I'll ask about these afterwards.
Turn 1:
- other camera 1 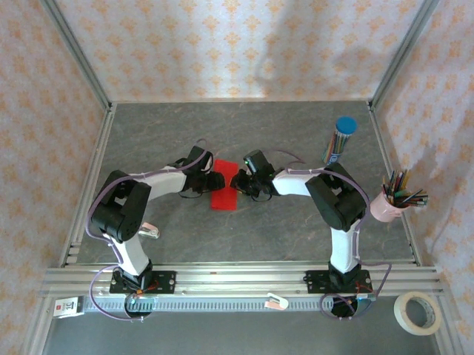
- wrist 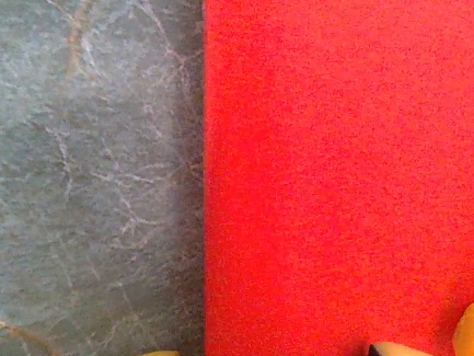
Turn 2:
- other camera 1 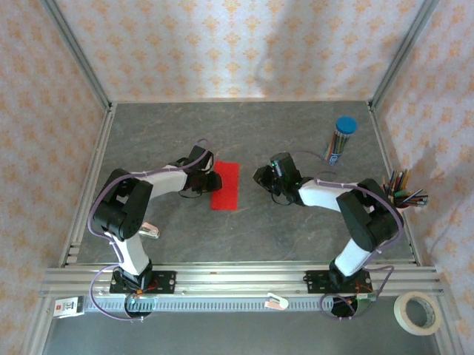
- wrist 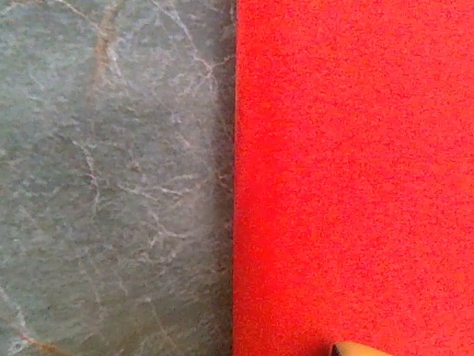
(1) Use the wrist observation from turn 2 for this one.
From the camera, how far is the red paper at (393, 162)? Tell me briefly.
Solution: Its depth is about 0.098 m.
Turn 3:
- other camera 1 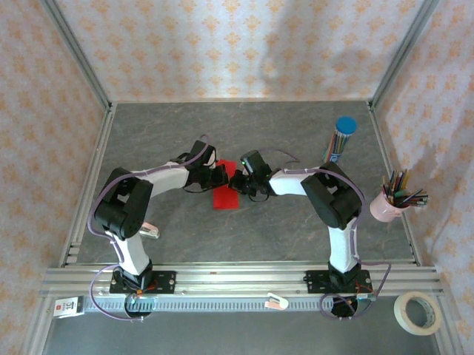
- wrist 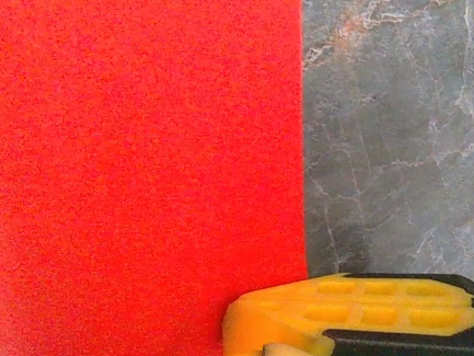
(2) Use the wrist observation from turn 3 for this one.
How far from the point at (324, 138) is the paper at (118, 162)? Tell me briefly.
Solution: I get 0.064 m.
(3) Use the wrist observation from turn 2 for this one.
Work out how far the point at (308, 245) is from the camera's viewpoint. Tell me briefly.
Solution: The camera is 0.093 m from the point at (308, 245).
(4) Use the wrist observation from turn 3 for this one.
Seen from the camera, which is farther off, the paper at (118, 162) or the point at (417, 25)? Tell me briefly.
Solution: It would be the point at (417, 25).
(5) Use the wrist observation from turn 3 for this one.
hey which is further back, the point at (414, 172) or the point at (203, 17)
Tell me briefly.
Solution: The point at (414, 172), it's more distant.
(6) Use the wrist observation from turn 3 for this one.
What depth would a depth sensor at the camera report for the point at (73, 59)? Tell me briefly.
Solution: 0.085 m, roughly.
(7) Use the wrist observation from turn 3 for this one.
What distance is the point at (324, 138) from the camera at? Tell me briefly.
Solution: Depth: 0.130 m.
